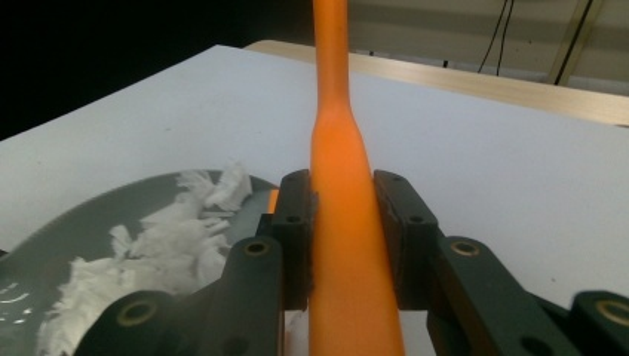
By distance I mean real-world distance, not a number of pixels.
measured distance the spot at (88, 220) to the spot at (601, 70) ... 149.9 centimetres
the spot at (613, 330) depth ... 5.1 centimetres
distance camera to the spot at (40, 230) ... 19.1 centimetres
